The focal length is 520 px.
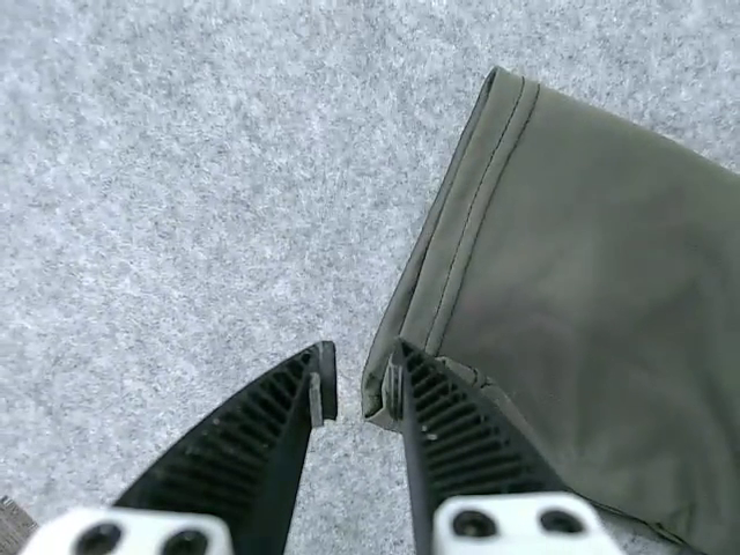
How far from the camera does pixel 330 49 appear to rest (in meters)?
0.208

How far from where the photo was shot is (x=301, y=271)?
0.220m

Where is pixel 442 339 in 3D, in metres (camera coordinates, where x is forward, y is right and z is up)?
(0.223, 0.036, -0.029)

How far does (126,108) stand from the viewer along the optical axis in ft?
0.695

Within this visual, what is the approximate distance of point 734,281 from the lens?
22.2 centimetres

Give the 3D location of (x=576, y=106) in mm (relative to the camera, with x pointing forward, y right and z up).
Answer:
(212, 88, 66)

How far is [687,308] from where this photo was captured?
0.731 feet

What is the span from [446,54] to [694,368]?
0.168 meters

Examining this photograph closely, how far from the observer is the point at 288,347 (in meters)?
0.225

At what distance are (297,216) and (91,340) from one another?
0.103 meters

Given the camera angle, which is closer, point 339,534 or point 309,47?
point 309,47

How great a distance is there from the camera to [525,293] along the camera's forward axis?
22.1 cm

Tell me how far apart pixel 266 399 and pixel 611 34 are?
0.197 m

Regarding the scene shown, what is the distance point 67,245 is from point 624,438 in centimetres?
25.2

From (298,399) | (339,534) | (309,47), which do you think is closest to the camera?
(298,399)

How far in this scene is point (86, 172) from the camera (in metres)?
0.215

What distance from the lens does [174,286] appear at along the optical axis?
221mm

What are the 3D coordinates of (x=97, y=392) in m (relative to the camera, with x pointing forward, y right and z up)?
(0.227, -0.112, -0.052)

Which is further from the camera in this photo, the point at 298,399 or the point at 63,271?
the point at 63,271

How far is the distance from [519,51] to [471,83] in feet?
0.074

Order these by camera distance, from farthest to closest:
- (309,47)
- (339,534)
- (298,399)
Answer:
(339,534) → (309,47) → (298,399)

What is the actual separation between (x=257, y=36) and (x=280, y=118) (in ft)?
0.106
